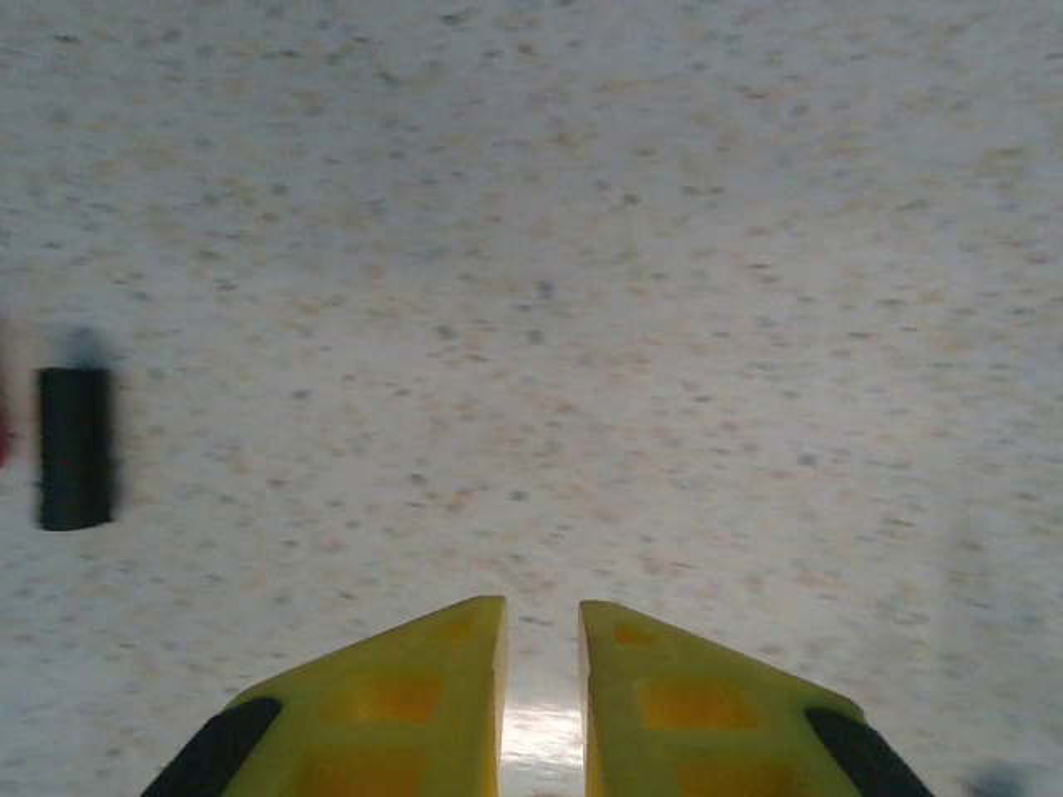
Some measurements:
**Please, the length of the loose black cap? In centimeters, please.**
3.8cm

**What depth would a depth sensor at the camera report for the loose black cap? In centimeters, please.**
15.0cm

